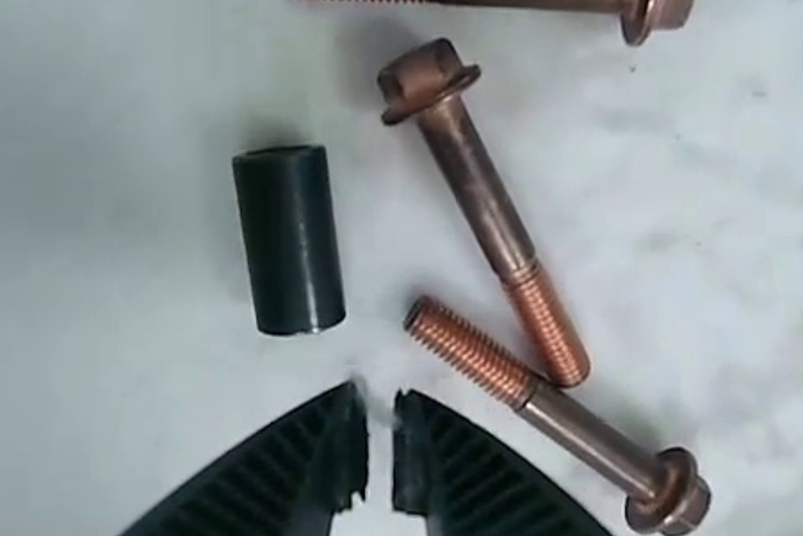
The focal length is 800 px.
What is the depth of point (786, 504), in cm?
18.4
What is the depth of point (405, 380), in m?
0.172
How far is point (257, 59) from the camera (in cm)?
15.6
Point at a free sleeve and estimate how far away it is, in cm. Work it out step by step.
Pixel: (287, 237)
Endpoints: (277, 146), (301, 333)
Size in the image = sqrt((301 - 277)^2 + (333 - 146)^2) = 189 px
True size: about 3.5 cm
Distance = focal length * true size / size in the image = 800 * 3.5 / 189 = 14.8 cm
